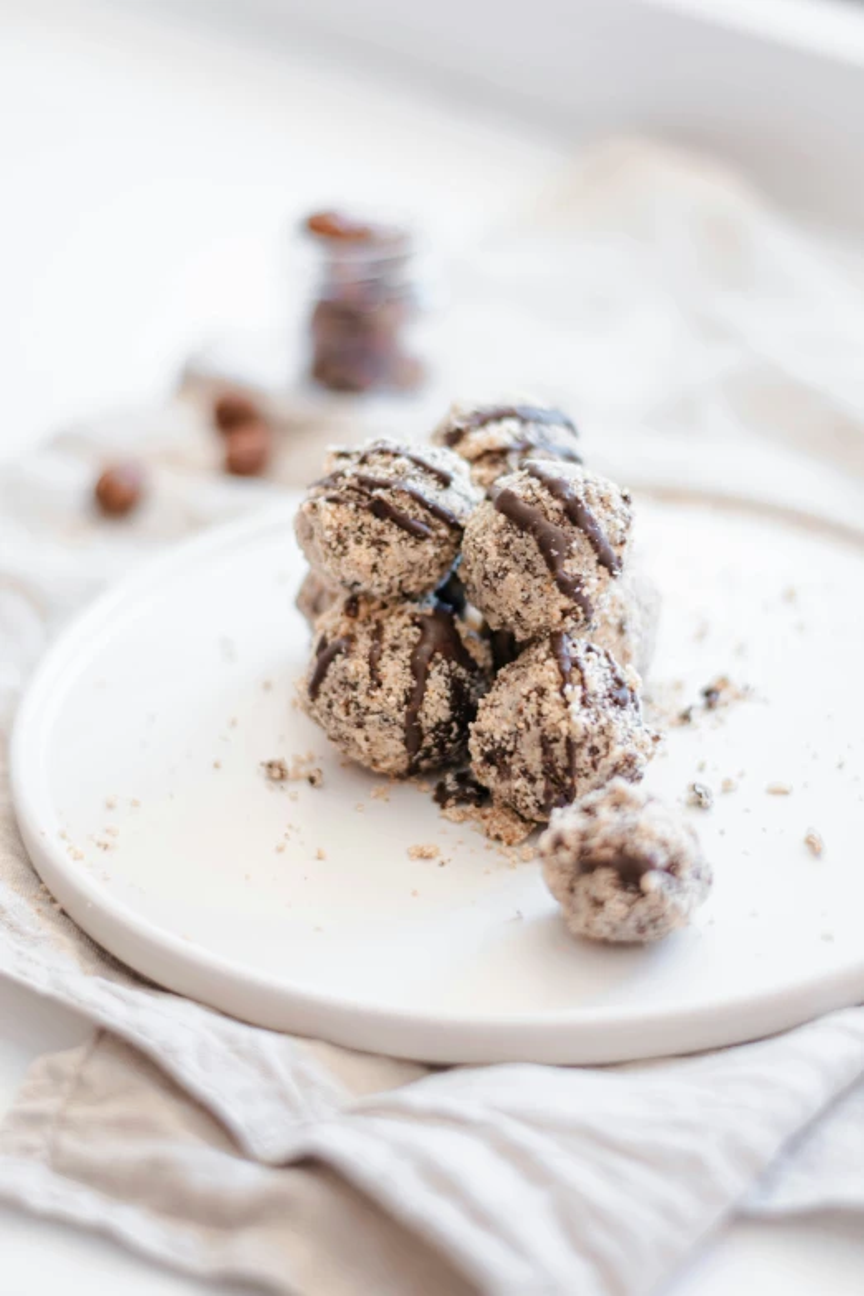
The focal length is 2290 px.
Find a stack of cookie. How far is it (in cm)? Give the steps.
Position in the image: (475, 609)
Opposite edges: (412, 447), (555, 805)
Span in pixels = √((555 - 412)² + (805 - 447)²) = 386 px
Actual span ≈ 8.6 cm
Distance = focal length × actual span / span in pixels = 2290 × 8.6 / 386 = 51.0 cm
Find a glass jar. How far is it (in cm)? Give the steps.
Position in the image: (363, 305)
Opposite edges: (355, 219), (369, 389)
Span in pixels = √((369 - 355)² + (389 - 219)²) = 171 px
Actual span ≈ 5.7 cm
Distance = focal length × actual span / span in pixels = 2290 × 5.7 / 171 = 76.3 cm
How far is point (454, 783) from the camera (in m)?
0.527
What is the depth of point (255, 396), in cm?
75.2
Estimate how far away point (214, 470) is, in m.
0.726
